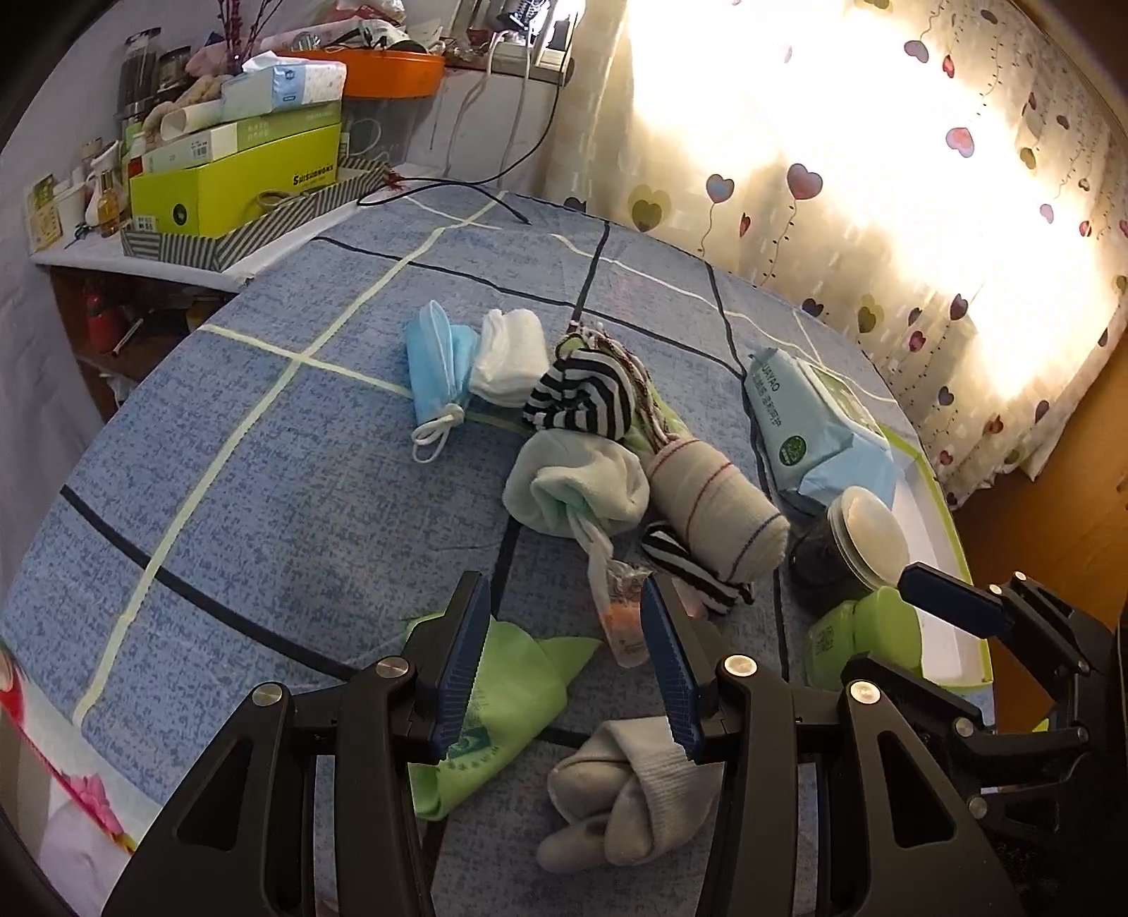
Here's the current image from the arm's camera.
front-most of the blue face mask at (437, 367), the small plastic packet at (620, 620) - the small plastic packet
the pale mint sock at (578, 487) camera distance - 17.5 centimetres
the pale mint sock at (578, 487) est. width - 6.5 centimetres
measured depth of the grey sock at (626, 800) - 11.3 centimetres
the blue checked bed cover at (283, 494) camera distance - 18.0 centimetres
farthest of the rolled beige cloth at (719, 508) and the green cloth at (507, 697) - the rolled beige cloth
